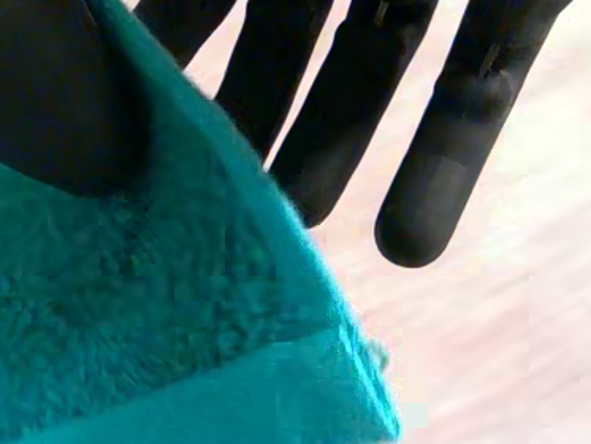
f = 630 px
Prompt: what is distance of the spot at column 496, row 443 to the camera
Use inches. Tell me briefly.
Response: In camera coordinates, the spot at column 496, row 443 has a depth of 21.7 in.

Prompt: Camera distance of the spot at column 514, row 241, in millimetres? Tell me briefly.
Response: Along the camera's viewing axis, the spot at column 514, row 241 is 550 mm out.

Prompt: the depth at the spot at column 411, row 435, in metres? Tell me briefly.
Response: The z-distance from the camera to the spot at column 411, row 435 is 0.551 m.

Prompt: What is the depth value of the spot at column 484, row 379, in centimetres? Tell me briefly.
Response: The spot at column 484, row 379 lies at roughly 55.7 cm from the camera.

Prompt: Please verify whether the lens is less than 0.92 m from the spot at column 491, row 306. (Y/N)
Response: Y

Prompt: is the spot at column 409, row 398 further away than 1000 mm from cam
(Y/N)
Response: N

